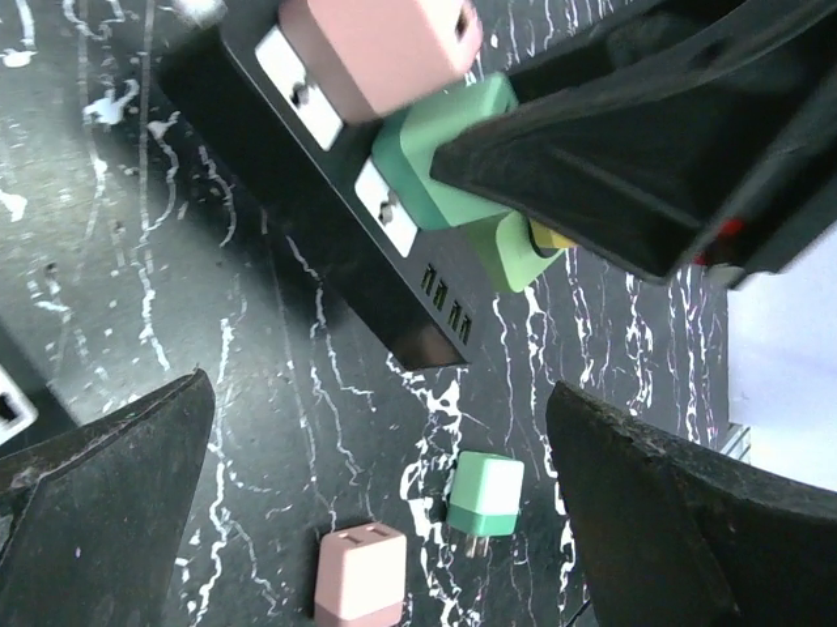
Prompt: Would the pink plug near (383, 48) lead if the pink plug near (383, 48) and the green plug near (484, 503) got reeled in toward the camera together?
A) yes
B) no
Response: A

Prompt: If a second camera were placed far out along the first camera's view direction, facing back at it, which object would it see as closer, the pink plug near (383, 48) or the green plug near (484, 503)?
A) the pink plug
B) the green plug
Response: B

Prompt: With pixel rows counted downward from the top edge, which has the larger row number, the pink plug near (383, 48) or the green plug near (484, 503)?
A) the pink plug
B) the green plug
Response: B

